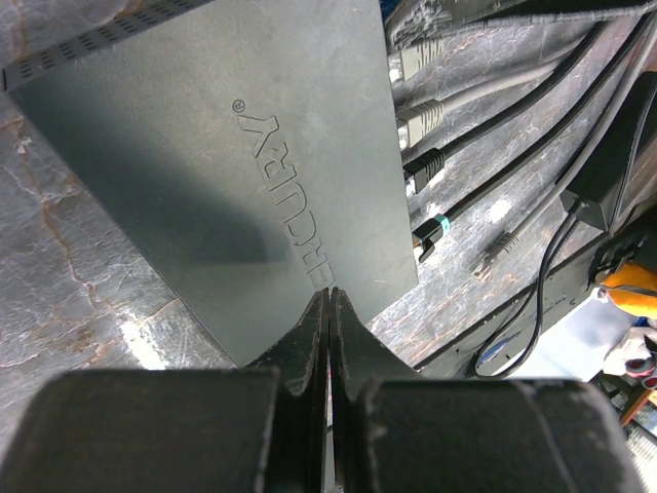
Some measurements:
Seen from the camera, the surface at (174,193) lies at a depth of 11.5 centimetres.
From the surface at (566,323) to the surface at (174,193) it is 57.4 centimetres.
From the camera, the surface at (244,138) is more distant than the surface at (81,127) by 2.5 centimetres.
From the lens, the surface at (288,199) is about 14.1 centimetres away.
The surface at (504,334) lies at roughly 41.4 centimetres from the camera.
